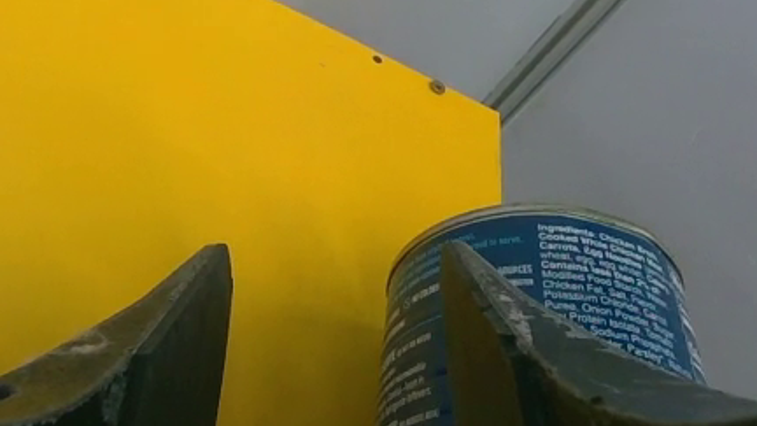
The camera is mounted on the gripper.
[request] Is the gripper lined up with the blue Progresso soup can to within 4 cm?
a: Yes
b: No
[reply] b
